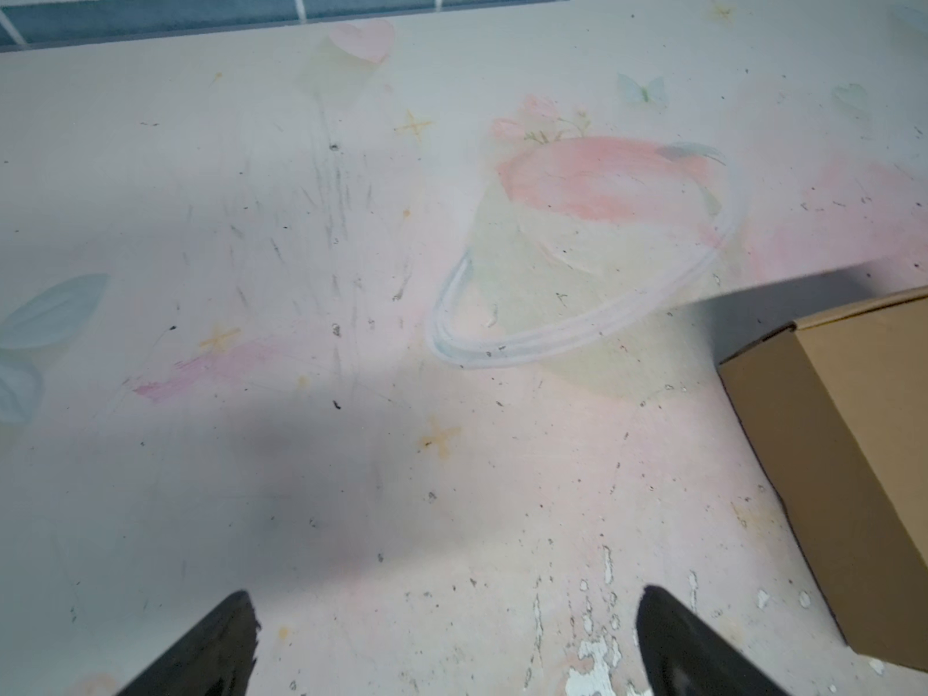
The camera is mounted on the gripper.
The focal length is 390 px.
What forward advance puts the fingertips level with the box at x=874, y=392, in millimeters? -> about 101 millimeters
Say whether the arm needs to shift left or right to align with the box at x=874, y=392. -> right
